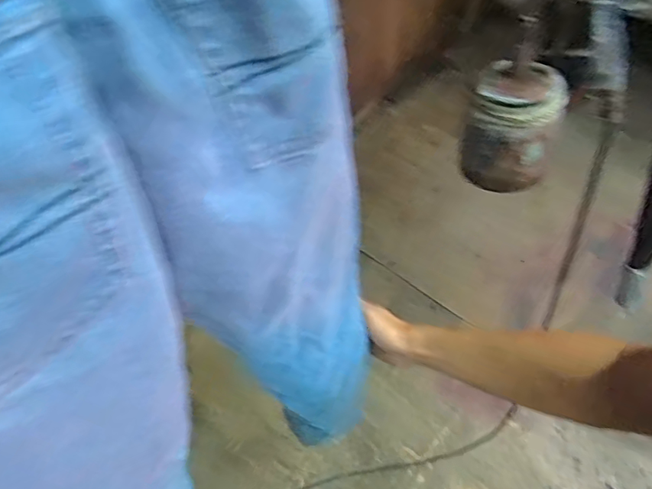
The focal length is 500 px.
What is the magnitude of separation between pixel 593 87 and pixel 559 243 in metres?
1.439

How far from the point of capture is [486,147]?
21.98 inches

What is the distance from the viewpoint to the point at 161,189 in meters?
0.229

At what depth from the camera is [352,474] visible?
143.9 centimetres

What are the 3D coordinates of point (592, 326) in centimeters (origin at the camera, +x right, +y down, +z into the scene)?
(95.3, 29.4, 177.2)

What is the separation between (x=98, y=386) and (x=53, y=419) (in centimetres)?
2.0

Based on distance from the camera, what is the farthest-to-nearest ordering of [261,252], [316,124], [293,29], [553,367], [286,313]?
[553,367] → [286,313] → [261,252] → [316,124] → [293,29]

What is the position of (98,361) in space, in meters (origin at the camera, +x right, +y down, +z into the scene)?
(-0.095, 0.049, 0.206)

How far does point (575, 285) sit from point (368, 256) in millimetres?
753

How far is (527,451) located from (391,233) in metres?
0.937

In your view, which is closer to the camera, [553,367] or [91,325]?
[91,325]

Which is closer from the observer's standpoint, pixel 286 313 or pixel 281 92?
pixel 281 92

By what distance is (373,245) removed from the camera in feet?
6.465

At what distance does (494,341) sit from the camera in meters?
0.538

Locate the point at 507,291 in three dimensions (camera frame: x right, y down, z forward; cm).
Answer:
(68.4, 17.7, 187.1)

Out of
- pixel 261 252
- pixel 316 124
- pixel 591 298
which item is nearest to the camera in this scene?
pixel 316 124

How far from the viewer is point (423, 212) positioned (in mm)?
2067

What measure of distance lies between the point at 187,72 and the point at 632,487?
63.18 inches

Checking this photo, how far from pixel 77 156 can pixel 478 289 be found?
1881mm

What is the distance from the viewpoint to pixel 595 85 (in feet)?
1.734

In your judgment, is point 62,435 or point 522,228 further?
point 522,228

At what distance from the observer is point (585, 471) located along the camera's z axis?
1381 millimetres

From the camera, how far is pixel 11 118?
0.133 metres
